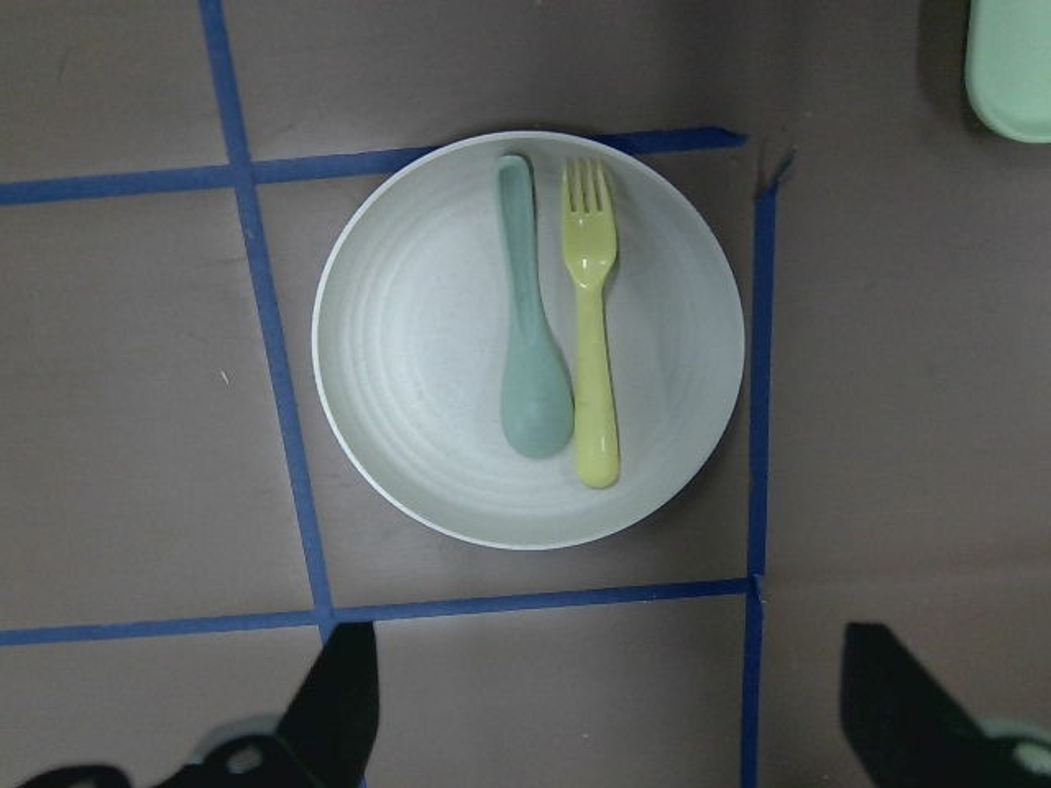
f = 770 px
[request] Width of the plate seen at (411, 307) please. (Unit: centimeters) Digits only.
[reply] 20.5
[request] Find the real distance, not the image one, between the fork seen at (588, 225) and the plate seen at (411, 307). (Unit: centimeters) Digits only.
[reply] 9.4
